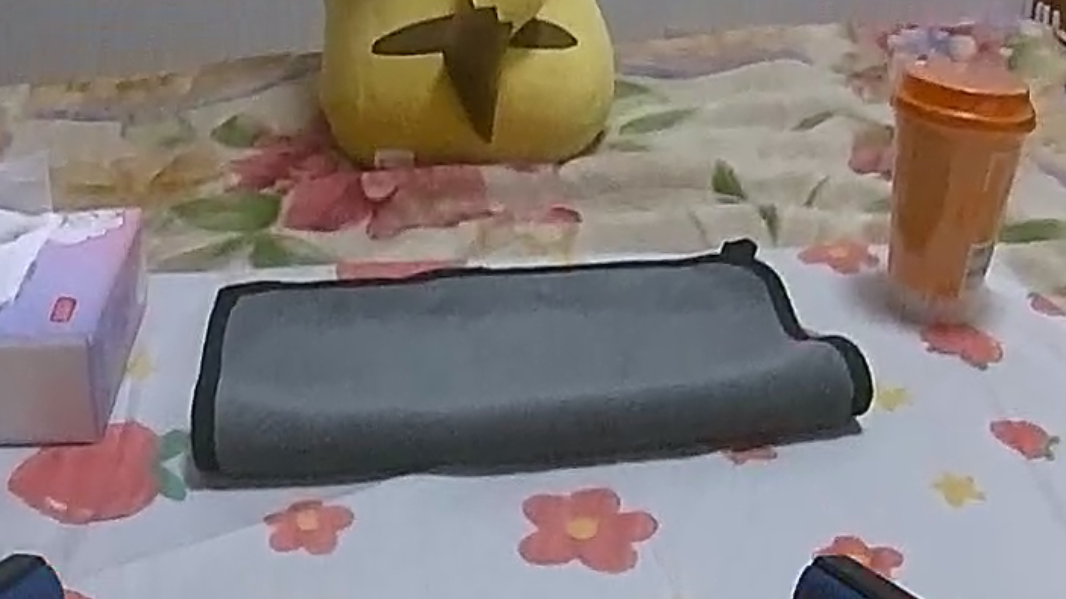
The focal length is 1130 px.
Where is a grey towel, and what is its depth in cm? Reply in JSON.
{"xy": [607, 360], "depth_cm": 52.9}
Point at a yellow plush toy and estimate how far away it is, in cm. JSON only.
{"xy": [464, 25], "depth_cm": 79.6}
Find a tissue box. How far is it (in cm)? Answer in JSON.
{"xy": [26, 375], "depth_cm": 47.2}
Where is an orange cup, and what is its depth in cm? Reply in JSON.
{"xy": [960, 114], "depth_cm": 53.4}
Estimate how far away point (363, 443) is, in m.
0.46
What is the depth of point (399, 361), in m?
0.53
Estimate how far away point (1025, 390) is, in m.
0.52
